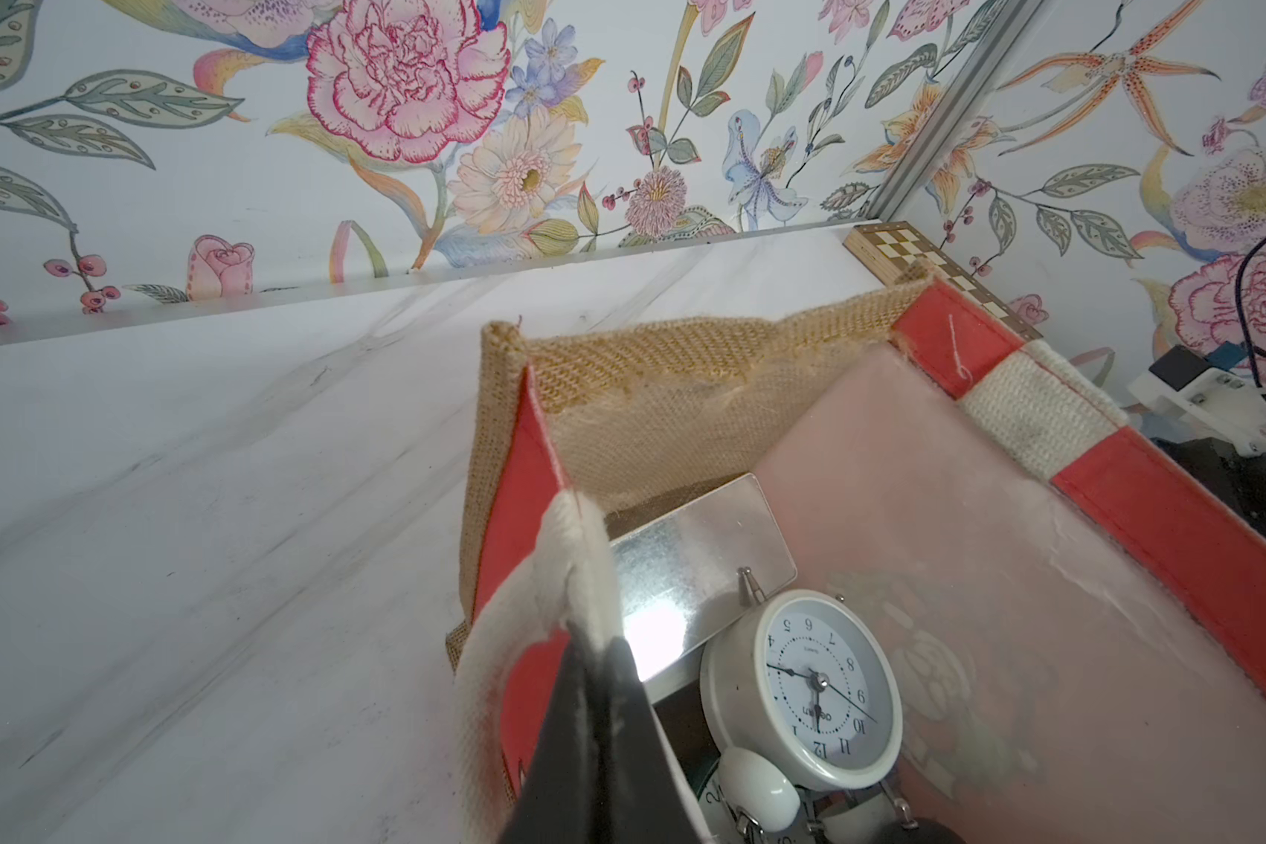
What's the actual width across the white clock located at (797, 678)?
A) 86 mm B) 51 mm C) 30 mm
A
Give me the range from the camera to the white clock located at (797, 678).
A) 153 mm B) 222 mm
B
